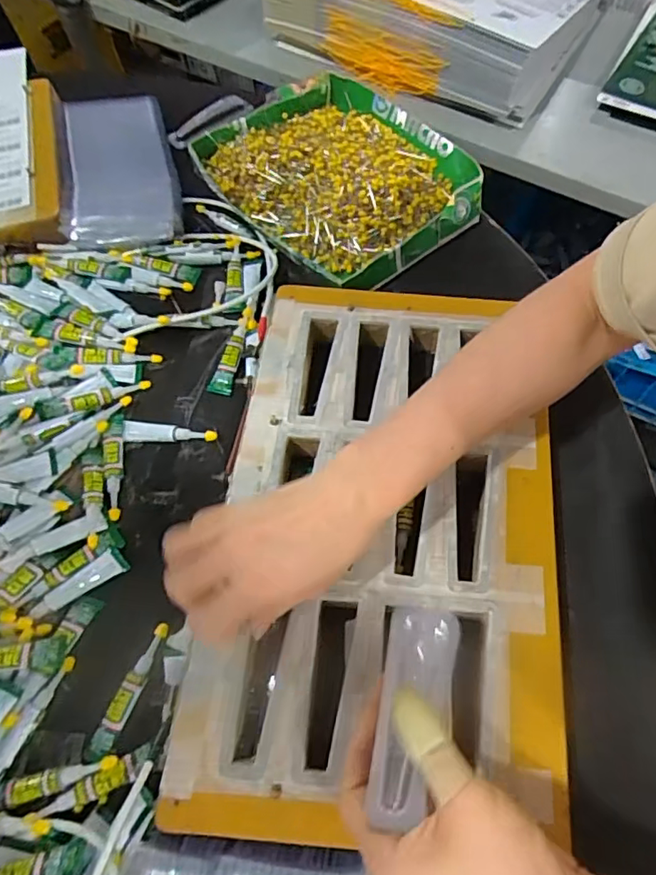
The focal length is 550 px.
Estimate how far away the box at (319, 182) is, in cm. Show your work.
Edges: (190, 148), (480, 212)
Actual size ≈ 30.6 cm
Size in pixels = √((480 − 190)² + (212 − 148)²) = 297 px
Distance from the camera = focal length × actual size ÷ size in pixels = 550 × 30.6 ÷ 297 = 56.7 cm
